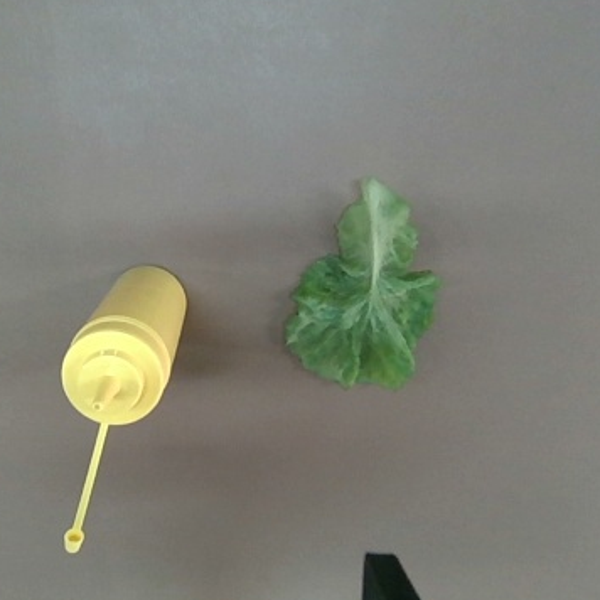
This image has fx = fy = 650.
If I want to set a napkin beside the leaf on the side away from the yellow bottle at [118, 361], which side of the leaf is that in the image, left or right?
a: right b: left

a: right

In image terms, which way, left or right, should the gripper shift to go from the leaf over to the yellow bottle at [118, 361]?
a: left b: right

a: left

